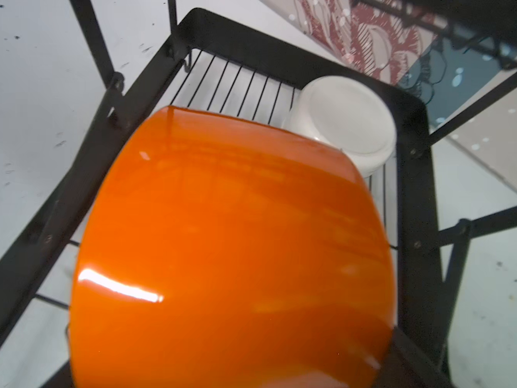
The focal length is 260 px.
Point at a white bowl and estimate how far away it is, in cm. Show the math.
Pixel: (340, 113)
Edge pixels: (300, 92), (393, 149)
Apparent span = sqrt((393 - 300)^2 + (149 - 92)^2) = 109 px
True span ≈ 9.9 cm
Depth = focal length * true span / apparent span = 260 * 9.9 / 109 = 23.6 cm
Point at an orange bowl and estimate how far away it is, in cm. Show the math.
Pixel: (232, 290)
Edge pixels: (80, 250), (389, 250)
Apparent span = 389 - 80 = 309 px
True span ≈ 7.5 cm
Depth = focal length * true span / apparent span = 260 * 7.5 / 309 = 6.3 cm
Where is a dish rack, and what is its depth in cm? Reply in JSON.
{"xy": [209, 41], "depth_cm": 31.2}
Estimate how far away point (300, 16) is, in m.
0.45
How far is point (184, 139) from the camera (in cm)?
7.6
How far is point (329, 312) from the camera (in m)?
0.06
